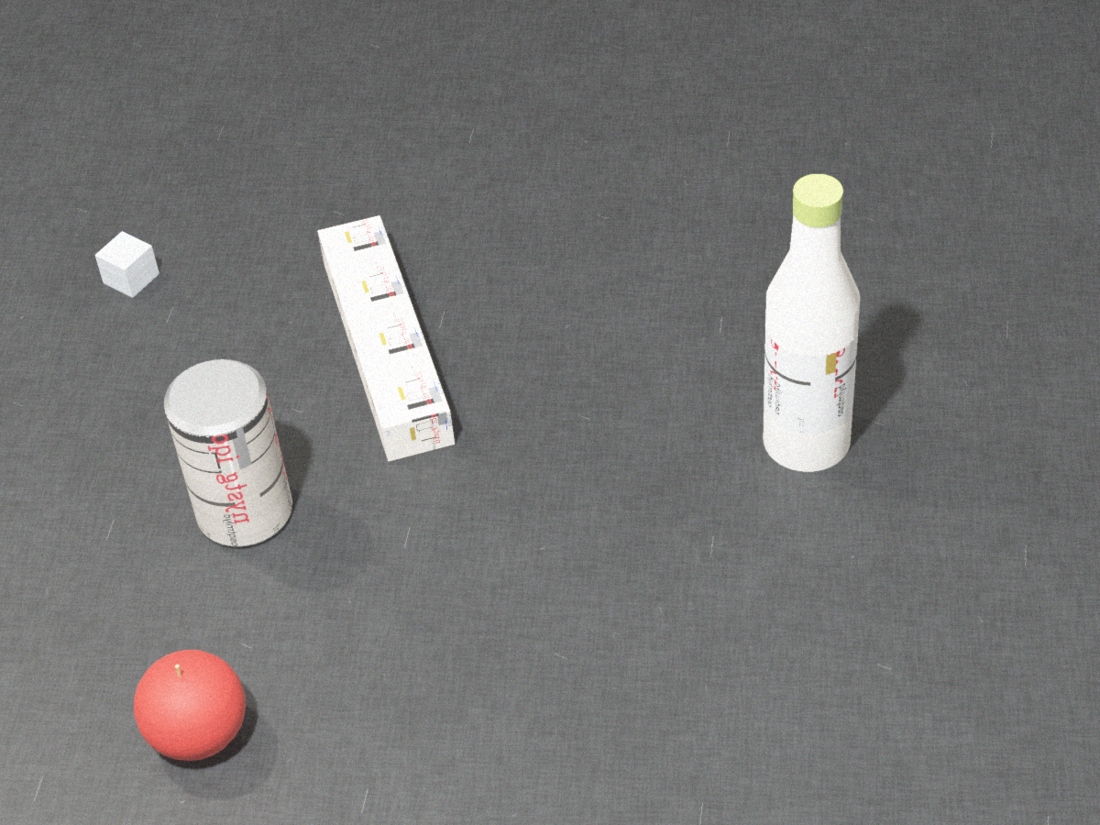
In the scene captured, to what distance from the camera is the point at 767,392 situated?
4.706ft

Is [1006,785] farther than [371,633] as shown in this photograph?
No

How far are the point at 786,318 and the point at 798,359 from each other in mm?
33

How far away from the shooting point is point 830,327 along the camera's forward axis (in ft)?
4.464

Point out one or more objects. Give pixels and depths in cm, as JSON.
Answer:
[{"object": "can", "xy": [229, 452], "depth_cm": 137.3}, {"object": "bottle", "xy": [811, 336], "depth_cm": 136.5}]

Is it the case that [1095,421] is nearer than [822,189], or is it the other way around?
[822,189]

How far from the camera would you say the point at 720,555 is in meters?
1.420

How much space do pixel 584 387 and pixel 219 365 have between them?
0.274 m

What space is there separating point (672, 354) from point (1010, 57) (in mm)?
426

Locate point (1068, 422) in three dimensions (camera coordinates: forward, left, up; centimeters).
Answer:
(147.9, -35.7, -0.7)

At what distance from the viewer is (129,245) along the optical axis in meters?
1.610

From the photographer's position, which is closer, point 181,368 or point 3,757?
point 3,757

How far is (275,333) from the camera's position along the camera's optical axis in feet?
5.190

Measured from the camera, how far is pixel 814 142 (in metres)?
1.687

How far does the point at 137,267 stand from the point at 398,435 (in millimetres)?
272

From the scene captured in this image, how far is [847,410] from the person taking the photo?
56.49 inches

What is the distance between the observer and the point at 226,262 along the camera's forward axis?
163.5 centimetres

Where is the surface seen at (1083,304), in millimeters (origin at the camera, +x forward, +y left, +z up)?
(1553, -386, 78)
